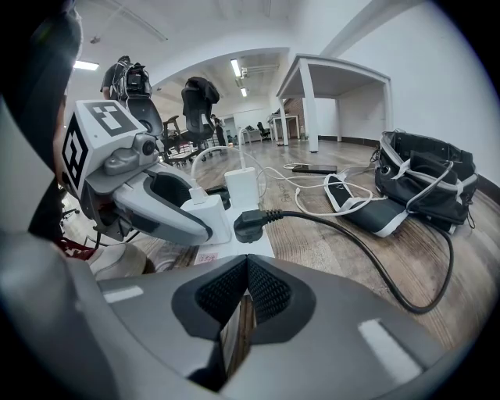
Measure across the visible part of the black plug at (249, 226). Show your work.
Real span: about 4.8 cm
Edge pixels: (237, 238), (266, 211)
Span in the image = sqrt((266 - 237)^2 + (238 - 211)^2) = 40 px
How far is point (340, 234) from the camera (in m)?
0.144
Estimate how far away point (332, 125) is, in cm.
157.6
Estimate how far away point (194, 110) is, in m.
1.273
